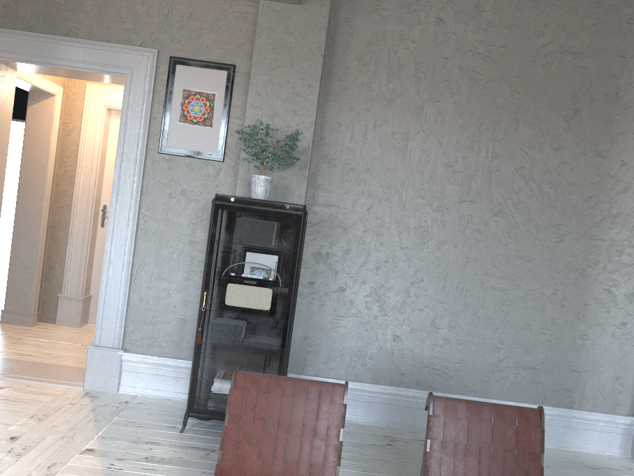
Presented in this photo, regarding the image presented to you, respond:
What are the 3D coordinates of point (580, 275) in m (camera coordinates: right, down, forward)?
(1.86, 0.27, 4.33)

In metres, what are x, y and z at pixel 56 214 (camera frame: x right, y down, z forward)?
(-2.57, -0.23, 6.18)

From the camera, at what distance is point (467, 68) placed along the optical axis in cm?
429

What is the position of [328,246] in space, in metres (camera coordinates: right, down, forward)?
(0.08, 0.06, 4.35)

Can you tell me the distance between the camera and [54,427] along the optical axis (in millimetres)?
3619

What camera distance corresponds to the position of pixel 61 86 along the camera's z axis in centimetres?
603

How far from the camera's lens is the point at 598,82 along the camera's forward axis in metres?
4.28

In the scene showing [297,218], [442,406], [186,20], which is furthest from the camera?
[186,20]

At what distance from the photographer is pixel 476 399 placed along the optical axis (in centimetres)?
432

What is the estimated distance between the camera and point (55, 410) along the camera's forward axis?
153 inches

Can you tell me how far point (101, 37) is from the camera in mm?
4318

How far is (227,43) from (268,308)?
1.89 meters

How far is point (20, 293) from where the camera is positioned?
596 cm

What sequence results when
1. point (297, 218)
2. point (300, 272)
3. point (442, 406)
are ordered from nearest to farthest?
point (442, 406), point (297, 218), point (300, 272)

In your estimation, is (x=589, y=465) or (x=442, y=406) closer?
(x=442, y=406)

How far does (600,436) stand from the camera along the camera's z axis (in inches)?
171

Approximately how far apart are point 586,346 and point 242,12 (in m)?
3.37

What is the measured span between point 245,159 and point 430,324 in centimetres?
173

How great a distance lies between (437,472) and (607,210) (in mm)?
2615

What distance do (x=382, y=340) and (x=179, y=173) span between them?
6.04 ft

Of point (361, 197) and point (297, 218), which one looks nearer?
point (297, 218)

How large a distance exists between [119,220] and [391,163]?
1.94 meters
